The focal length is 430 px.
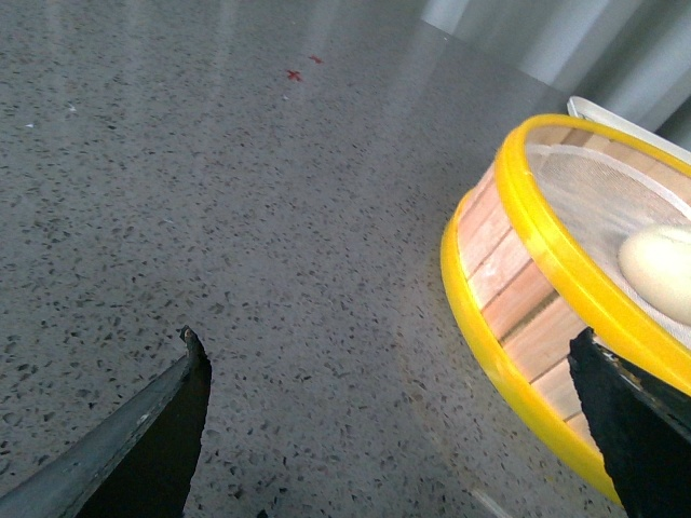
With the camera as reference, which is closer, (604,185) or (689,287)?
(689,287)

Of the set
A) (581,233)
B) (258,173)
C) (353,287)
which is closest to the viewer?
(353,287)

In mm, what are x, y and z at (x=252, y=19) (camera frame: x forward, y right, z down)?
(371, -81, -213)

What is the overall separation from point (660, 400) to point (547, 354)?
90 millimetres

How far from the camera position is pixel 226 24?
0.35m

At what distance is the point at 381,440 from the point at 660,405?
96 mm

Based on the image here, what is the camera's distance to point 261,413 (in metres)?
0.14

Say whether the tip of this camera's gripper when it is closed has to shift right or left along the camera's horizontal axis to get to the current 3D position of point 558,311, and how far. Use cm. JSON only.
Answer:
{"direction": "right", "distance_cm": 7.1}

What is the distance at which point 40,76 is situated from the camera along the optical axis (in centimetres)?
22.3

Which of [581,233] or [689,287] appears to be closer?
[689,287]

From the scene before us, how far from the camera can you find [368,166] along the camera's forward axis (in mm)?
276

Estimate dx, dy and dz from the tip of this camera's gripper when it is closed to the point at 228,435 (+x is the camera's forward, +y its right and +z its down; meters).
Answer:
(0.035, -0.046, 0.033)

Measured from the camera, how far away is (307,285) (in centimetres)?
19.0

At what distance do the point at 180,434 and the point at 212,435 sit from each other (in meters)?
0.06

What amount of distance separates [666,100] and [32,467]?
2.437 ft

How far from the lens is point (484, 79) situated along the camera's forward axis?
1.644 feet

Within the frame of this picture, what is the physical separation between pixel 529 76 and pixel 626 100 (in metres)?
0.14

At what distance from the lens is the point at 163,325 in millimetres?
154

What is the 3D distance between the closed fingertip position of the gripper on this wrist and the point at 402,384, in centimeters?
7.7

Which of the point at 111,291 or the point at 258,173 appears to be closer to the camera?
the point at 111,291

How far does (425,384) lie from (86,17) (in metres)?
0.31

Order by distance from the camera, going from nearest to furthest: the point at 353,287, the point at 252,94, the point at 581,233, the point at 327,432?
the point at 327,432
the point at 353,287
the point at 581,233
the point at 252,94

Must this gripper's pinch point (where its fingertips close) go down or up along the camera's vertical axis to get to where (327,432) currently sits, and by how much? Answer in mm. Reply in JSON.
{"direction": "down", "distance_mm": 36}

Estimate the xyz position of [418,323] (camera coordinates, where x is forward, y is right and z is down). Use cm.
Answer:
(19.9, 3.4, 2.7)

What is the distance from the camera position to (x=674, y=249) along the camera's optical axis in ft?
0.71

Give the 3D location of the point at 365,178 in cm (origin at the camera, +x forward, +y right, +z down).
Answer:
(26.5, 1.2, -5.3)

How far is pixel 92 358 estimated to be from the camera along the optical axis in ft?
0.45
